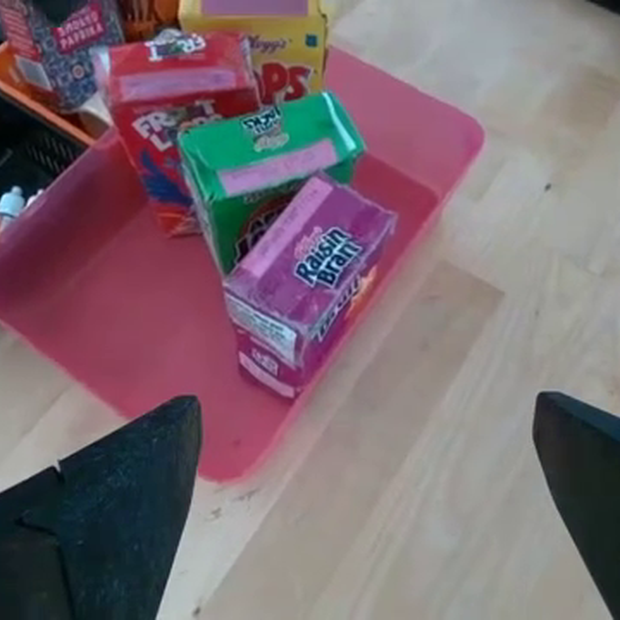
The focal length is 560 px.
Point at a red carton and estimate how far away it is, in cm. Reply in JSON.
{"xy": [176, 78], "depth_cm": 26.0}
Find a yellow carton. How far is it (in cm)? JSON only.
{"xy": [298, 61], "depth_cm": 30.6}
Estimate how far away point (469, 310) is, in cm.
35.5
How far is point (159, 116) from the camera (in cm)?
27.2
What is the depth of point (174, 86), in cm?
26.0
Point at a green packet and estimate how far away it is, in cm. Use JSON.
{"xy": [252, 155], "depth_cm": 24.8}
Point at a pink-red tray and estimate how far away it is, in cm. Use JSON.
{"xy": [99, 290], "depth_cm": 35.6}
